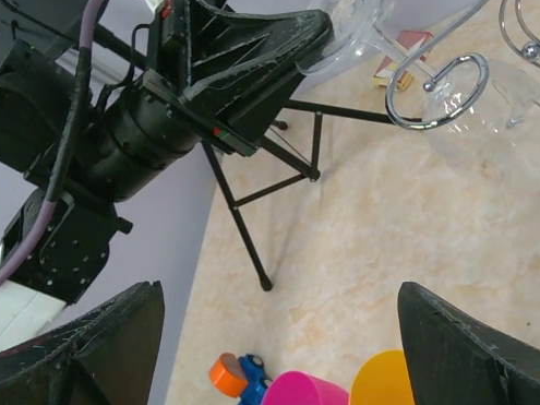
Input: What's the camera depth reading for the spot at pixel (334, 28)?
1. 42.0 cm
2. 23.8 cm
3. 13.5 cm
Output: 2. 23.8 cm
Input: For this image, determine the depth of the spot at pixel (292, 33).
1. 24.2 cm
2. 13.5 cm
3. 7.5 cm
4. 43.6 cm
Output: 1. 24.2 cm
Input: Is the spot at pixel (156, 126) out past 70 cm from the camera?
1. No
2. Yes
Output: 1. No
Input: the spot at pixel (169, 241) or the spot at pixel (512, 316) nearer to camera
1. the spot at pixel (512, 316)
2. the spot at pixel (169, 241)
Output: 1. the spot at pixel (512, 316)
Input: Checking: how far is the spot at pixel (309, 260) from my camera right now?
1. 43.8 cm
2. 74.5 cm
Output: 2. 74.5 cm
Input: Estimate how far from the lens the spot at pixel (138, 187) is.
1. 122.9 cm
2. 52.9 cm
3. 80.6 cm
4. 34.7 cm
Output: 4. 34.7 cm
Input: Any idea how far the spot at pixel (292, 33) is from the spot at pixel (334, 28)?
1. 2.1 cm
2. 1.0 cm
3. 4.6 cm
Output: 1. 2.1 cm
